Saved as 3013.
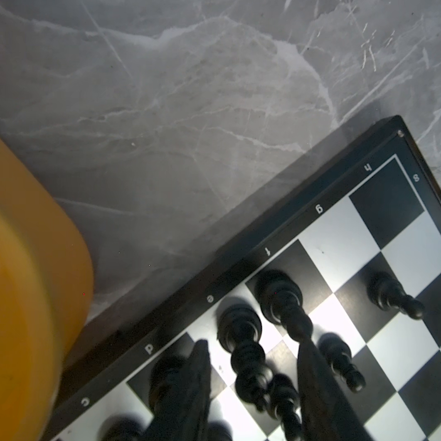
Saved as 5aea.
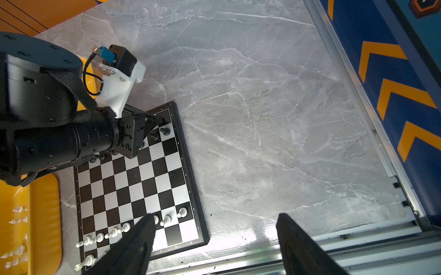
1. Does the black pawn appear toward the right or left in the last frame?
Left
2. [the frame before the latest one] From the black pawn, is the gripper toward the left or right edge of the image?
Left
